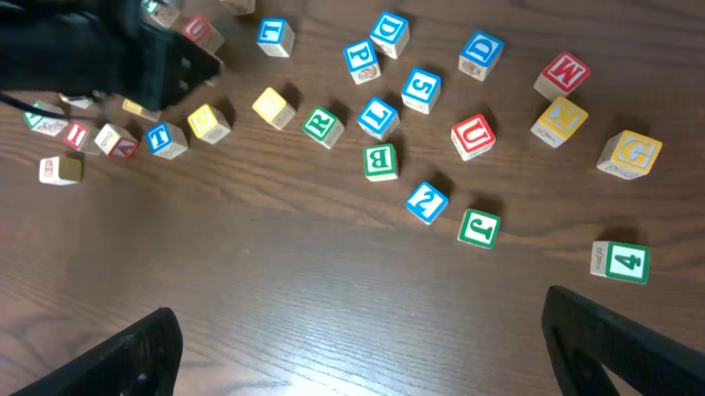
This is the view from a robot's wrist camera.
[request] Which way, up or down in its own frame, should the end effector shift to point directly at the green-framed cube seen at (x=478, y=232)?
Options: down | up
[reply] down
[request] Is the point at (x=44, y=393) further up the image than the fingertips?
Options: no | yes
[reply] no
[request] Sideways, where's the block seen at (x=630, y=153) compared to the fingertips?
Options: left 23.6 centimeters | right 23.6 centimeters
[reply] right 23.6 centimeters
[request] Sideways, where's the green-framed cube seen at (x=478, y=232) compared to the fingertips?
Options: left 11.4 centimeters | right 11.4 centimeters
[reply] right 11.4 centimeters
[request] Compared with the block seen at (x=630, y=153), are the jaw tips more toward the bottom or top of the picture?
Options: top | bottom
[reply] bottom
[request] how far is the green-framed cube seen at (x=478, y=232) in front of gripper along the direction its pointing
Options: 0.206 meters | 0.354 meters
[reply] 0.206 meters
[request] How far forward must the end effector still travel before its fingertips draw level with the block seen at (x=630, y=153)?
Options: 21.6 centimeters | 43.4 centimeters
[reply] 21.6 centimeters
